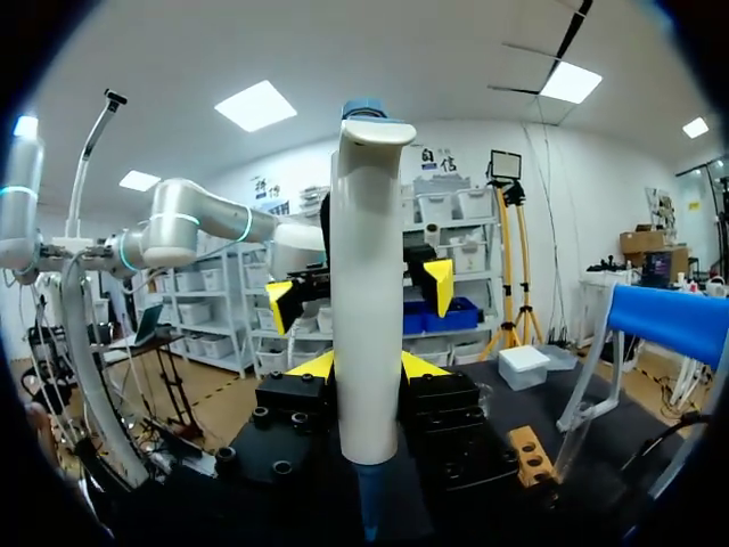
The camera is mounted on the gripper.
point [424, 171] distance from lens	2.29m
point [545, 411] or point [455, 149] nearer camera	point [545, 411]
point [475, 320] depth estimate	1.68m
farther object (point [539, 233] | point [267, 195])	point [267, 195]
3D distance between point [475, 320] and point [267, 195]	2.61m
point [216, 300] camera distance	2.80m
